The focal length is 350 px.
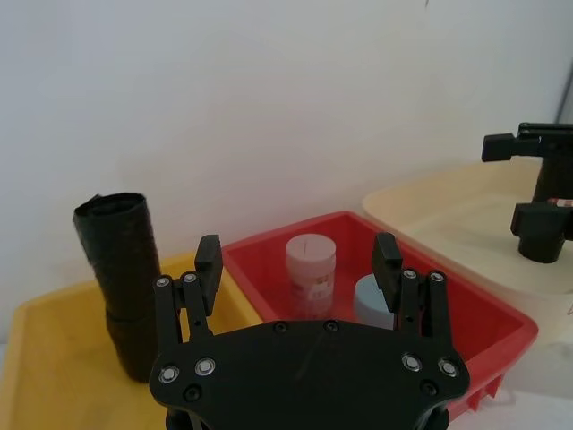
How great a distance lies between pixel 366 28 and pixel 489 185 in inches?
15.87

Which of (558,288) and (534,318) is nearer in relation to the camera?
(534,318)

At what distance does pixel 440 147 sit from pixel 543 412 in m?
0.40

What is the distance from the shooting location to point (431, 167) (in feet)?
1.93

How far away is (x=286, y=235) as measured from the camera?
1.411ft

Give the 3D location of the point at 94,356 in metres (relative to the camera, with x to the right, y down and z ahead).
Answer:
(-0.188, 0.139, 0.343)

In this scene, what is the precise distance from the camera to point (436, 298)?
5.76 inches

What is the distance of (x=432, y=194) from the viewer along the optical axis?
1.873 feet

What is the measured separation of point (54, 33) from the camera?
0.28m

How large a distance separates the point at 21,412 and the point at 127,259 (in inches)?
4.82

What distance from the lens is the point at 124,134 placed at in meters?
0.34

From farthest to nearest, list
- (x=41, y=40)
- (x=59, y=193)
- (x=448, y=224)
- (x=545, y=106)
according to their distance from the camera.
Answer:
(x=545, y=106) → (x=448, y=224) → (x=59, y=193) → (x=41, y=40)

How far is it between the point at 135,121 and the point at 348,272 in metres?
0.31

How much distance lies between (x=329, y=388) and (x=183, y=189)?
319 mm

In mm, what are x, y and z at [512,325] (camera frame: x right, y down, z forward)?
(184, 89, 283)

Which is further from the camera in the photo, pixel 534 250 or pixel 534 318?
pixel 534 250

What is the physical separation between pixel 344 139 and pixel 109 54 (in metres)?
0.29

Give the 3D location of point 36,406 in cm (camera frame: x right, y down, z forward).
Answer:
(-18.8, 14.4, 26.4)

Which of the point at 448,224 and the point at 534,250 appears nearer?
the point at 534,250

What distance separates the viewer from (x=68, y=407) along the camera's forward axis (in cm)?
29.5

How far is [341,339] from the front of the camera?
11.8 cm

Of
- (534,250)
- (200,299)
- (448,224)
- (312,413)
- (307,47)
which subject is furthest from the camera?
(448,224)

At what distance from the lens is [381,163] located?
0.53m
